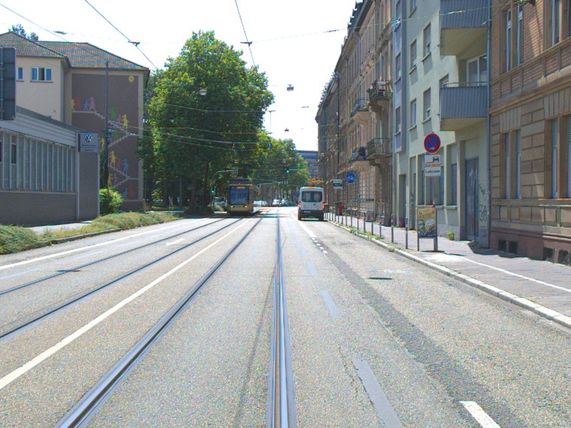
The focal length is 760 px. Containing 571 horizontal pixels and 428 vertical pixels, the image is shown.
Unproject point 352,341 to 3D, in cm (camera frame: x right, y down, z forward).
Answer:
(73, 132, 831)

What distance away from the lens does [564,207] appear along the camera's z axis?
1792 cm

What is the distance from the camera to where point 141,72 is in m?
77.4

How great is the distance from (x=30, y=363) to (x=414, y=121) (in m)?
33.4

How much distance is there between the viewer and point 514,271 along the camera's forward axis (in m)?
16.4

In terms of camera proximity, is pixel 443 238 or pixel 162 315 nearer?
pixel 162 315

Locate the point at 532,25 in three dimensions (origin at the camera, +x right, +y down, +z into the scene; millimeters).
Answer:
(6574, -4765, 20098)

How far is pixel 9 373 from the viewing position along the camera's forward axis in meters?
6.71

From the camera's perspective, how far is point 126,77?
7734cm

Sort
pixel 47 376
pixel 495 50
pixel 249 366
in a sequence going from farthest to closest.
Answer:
1. pixel 495 50
2. pixel 249 366
3. pixel 47 376

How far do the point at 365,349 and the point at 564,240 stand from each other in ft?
37.6

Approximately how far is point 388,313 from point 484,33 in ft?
54.5

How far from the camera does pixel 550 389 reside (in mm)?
6340

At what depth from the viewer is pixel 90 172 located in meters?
54.6

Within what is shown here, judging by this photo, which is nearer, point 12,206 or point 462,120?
point 462,120

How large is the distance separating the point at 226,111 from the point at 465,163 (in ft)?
153

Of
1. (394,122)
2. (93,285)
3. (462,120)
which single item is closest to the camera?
(93,285)

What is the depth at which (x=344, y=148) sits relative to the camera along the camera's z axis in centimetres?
7556

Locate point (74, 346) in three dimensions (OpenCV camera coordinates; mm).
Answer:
(-2183, 1310, 7942)

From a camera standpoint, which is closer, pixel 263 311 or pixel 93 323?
pixel 93 323

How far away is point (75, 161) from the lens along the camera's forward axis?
50.6 m

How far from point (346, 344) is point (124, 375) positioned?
2551mm

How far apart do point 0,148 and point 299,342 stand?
107 feet
